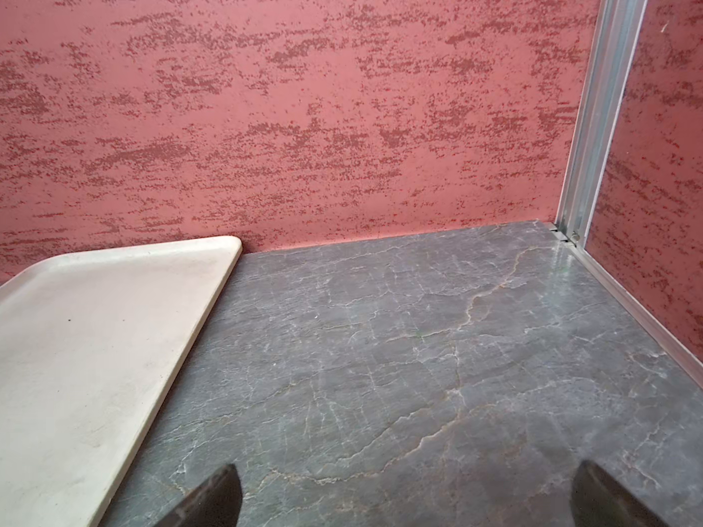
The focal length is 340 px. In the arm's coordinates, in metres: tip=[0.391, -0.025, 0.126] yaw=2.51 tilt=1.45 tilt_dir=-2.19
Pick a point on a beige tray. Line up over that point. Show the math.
Beige tray: at (54, 366)
Going straight down, the gripper lands: below the image
Error right in the image ≈ -0.318 m
Error up in the image ≈ 0.171 m
Image right, in the arm's axes = (cos(yaw), sin(yaw)) = (cos(2.51), sin(2.51)) = (-0.807, 0.590)
Image up, in the arm's axes = (-sin(yaw), cos(yaw)) = (-0.590, -0.807)
Move = error right × image right + error up × image up = -0.318 × (-0.807, 0.590) + 0.171 × (-0.590, -0.807) = (0.156, -0.326) m
Target = tip + move = (0.391, -0.025) + (0.156, -0.326) = (0.547, -0.351) m
Distance to move = √(0.156² + (-0.326)²) = 0.361 m
Already lined up (within 0.02 m)? 0.361 ≥ 0.02, so no
